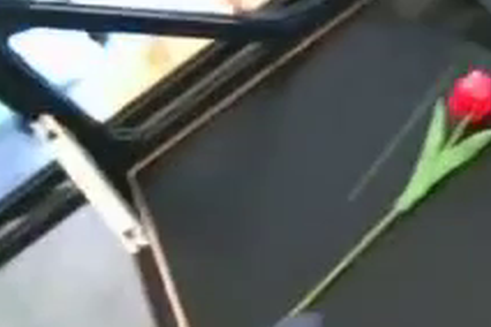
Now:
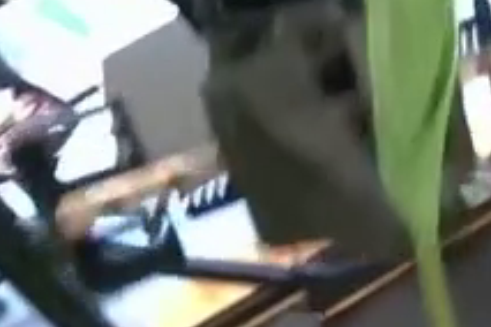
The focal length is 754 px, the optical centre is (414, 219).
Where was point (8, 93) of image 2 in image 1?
out of view
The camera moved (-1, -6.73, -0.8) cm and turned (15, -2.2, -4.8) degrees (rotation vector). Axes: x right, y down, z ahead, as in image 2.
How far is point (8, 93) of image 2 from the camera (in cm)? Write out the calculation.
Same point in image 1: out of view, so can't triangulate
Depth by eye ~ 264.6 cm
